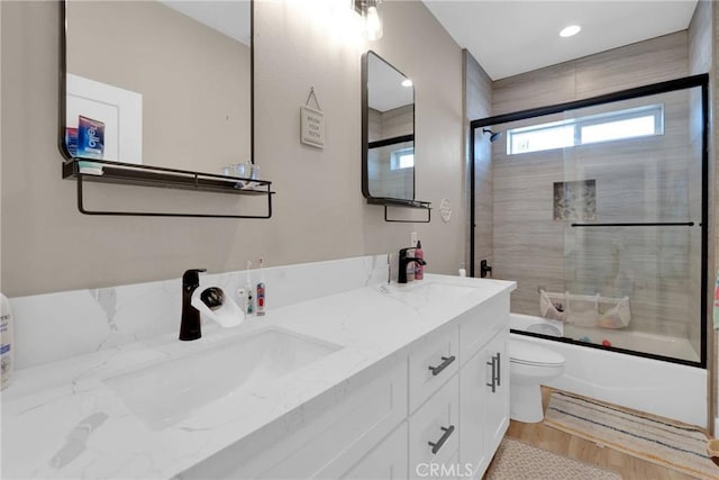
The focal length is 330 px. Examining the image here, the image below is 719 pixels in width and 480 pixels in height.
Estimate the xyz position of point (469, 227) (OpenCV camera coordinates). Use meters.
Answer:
(0.92, -0.10, 2.73)

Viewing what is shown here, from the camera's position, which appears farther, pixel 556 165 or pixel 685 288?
pixel 556 165

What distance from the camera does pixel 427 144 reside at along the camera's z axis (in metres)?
2.14

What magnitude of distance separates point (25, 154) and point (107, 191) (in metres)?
0.15

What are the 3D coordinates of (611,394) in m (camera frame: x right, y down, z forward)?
(1.65, 1.01, 2.14)

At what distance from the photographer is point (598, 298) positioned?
2539 mm

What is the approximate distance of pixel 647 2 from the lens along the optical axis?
2.10 m

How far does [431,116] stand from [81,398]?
2193 mm

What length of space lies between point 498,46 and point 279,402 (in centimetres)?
300

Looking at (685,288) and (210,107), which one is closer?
(210,107)

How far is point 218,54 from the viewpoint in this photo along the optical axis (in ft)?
3.24

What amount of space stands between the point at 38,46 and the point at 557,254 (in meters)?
3.35

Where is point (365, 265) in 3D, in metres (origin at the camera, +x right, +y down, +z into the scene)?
(0.03, 0.12, 1.57)

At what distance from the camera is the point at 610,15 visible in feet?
7.28

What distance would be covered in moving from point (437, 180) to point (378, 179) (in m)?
0.76

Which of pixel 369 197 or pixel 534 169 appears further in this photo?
pixel 534 169

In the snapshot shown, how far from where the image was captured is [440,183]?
2.30 m

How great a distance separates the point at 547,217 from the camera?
9.70 ft

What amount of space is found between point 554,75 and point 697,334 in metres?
2.24

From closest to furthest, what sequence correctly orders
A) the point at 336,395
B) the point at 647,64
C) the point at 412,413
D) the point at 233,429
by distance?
1. the point at 233,429
2. the point at 336,395
3. the point at 412,413
4. the point at 647,64

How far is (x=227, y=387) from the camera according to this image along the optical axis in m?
0.80

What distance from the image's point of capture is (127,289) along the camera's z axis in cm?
80

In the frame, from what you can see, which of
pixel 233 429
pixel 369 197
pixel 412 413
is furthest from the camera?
pixel 369 197
